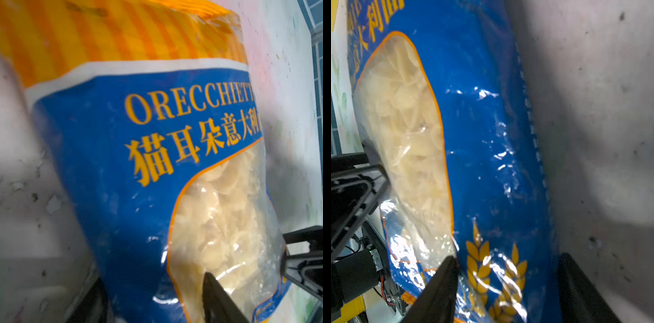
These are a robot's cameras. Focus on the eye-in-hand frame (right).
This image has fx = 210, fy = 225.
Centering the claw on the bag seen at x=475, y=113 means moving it 0.9 centimeters to the left and 6.3 centimeters up.
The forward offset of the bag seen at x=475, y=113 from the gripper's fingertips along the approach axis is 1.2 centimeters.
